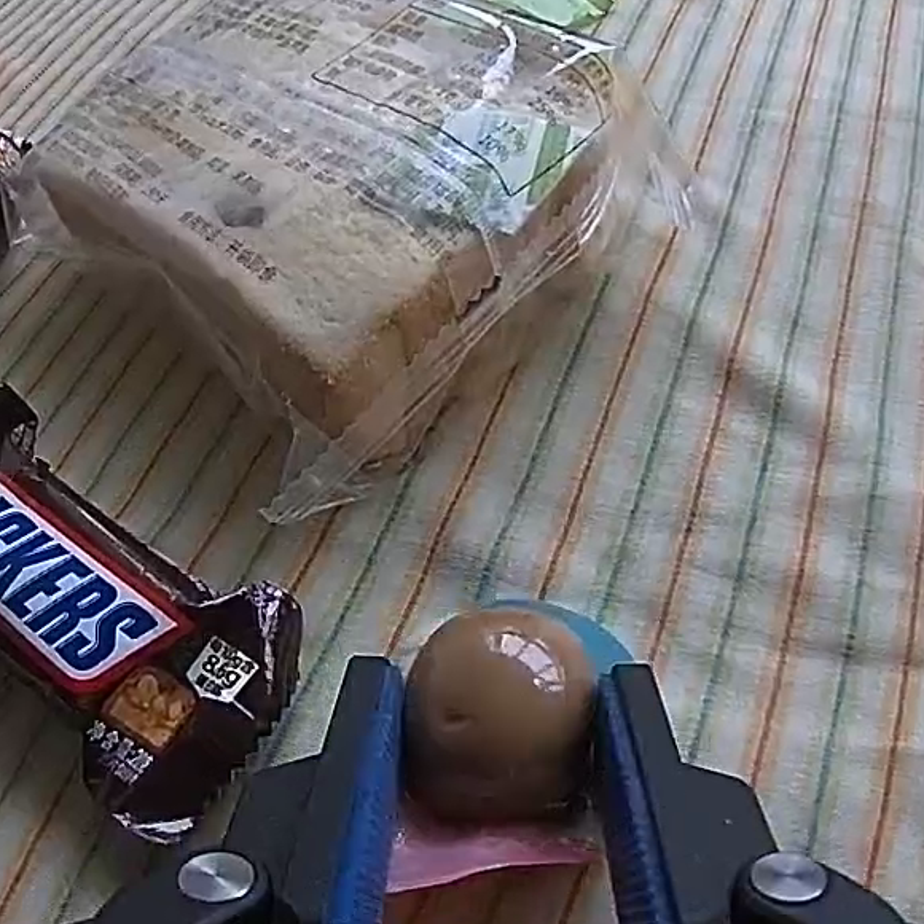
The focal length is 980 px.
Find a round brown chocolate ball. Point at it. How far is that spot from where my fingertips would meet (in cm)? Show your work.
Where the fingertips would meet: at (496, 712), depth ≈ 12.9 cm
Round brown chocolate ball: at (502, 684), depth ≈ 11.6 cm
Ahead = object depth − fingertip depth = 11.6 − 12.9 = -1.3 cm
Right of the fingertips ≈ 0.1 cm
Down from the fingertips ≈ -0.7 cm
Straight-line distance = √(ahead² + right² + down²) = √((-1.3)² + 0.1² + (-0.7)²) = 1.5 cm
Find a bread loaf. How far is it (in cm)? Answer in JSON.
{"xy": [352, 158], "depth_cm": 15.7}
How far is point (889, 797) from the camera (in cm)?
12.1
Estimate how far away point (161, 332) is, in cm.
19.1
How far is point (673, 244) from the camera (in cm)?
19.0
